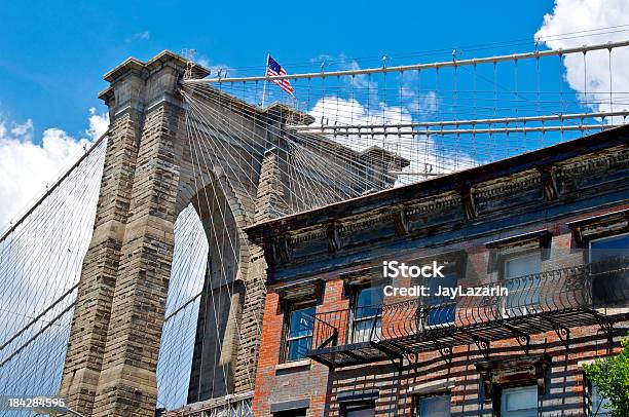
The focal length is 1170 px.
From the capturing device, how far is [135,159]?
4772cm

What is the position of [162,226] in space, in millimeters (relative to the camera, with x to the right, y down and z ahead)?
(-5859, 695, 45281)

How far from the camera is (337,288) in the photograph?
1176 inches

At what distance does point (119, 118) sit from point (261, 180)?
6.50 metres

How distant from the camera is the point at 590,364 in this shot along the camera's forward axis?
23.2 meters

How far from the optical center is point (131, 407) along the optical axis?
41.2 m

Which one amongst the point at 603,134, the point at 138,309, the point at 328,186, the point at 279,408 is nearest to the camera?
the point at 603,134

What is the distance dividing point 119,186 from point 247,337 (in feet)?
26.0

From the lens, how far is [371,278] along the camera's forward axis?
2922 centimetres

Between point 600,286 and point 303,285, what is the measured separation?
889cm

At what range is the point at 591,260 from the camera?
24.9 meters

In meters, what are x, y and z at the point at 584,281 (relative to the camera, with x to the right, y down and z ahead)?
(5.63, 1.53, 24.47)

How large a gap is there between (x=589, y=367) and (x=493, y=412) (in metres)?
4.44

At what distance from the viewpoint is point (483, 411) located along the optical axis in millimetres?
24984

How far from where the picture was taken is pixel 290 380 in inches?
1160

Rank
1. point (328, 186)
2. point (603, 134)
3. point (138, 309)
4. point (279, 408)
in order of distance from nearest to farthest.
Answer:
point (603, 134)
point (279, 408)
point (138, 309)
point (328, 186)

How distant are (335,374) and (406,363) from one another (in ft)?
7.08

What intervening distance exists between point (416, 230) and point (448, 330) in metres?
4.14

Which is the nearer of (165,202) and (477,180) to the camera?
(477,180)

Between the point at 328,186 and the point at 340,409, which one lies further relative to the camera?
the point at 328,186

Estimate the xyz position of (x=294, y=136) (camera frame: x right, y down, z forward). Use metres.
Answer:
(-0.86, -3.10, 50.06)

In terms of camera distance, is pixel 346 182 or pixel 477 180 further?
pixel 346 182

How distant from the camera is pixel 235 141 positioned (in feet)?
165
